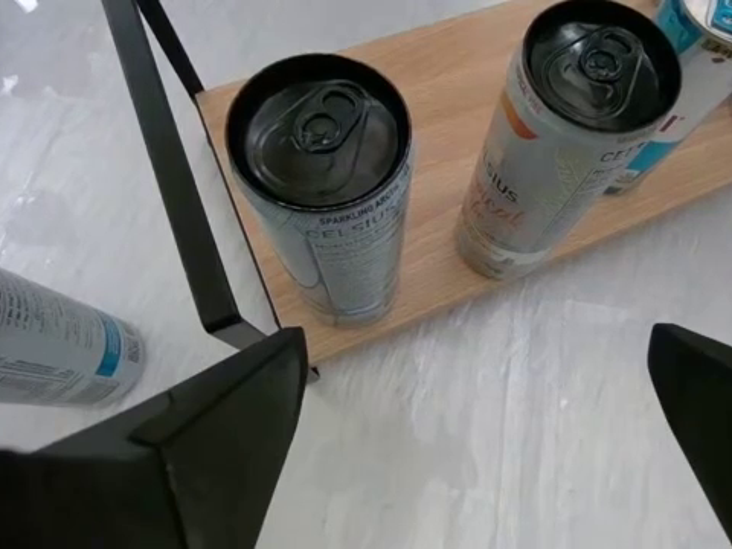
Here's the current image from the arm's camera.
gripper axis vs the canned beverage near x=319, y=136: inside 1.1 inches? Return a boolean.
false
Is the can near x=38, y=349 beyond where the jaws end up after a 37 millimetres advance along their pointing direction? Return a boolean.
true
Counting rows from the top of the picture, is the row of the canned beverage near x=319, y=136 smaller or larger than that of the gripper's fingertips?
The row number is smaller for the canned beverage near x=319, y=136.
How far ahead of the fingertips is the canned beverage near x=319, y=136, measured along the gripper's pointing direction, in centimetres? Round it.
Looks like 6 centimetres.
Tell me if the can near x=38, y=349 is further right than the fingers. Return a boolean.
false
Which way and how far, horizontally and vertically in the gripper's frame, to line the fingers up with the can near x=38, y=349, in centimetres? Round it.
Move 18 centimetres to the left and 5 centimetres down.
